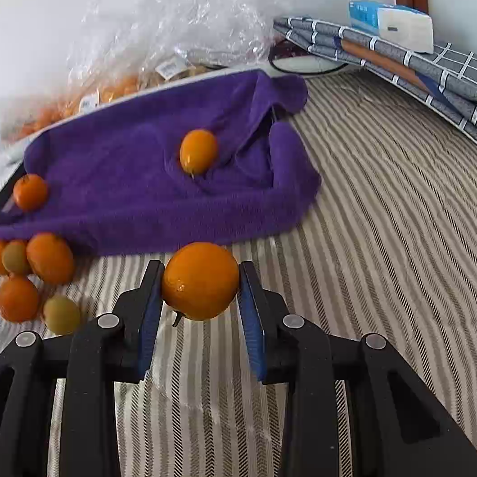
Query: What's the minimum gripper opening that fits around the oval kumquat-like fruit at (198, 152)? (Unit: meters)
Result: approx. 0.032 meters
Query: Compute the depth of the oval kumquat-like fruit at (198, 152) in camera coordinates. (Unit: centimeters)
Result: approx. 21.9 centimeters
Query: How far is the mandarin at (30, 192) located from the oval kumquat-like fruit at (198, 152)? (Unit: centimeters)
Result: approx. 19.3 centimeters
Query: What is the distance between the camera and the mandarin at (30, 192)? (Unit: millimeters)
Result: approx. 265 millimeters
